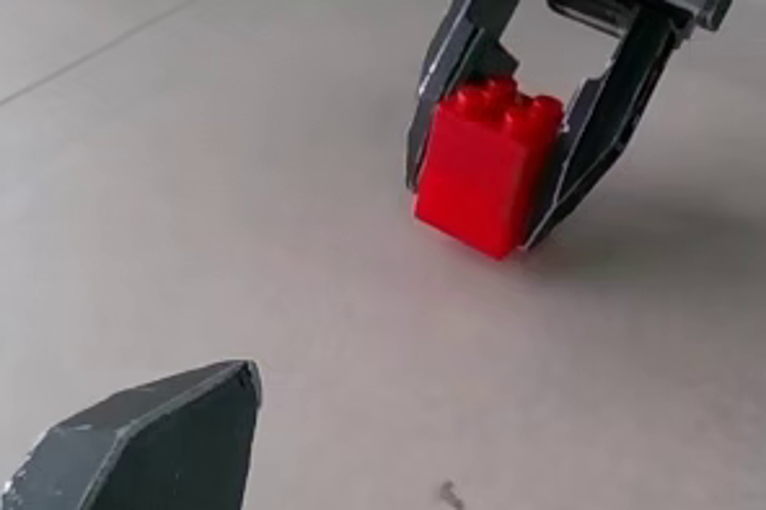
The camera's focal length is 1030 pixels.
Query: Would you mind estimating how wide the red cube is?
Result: That'd be about 3.4 cm.
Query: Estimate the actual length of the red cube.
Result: About 4.9 cm.
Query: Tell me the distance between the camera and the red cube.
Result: Roughly 28.4 cm.
